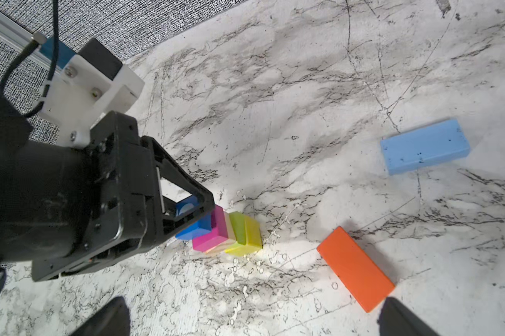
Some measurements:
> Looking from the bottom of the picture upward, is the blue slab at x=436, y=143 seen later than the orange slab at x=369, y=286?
yes
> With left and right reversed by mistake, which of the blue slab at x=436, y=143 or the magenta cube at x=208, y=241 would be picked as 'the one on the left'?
the blue slab
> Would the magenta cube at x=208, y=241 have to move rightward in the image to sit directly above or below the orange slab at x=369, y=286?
yes
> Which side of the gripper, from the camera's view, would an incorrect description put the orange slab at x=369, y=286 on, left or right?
left
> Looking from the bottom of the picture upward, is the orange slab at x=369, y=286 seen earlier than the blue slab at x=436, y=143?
yes
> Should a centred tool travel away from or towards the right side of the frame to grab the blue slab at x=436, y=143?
towards
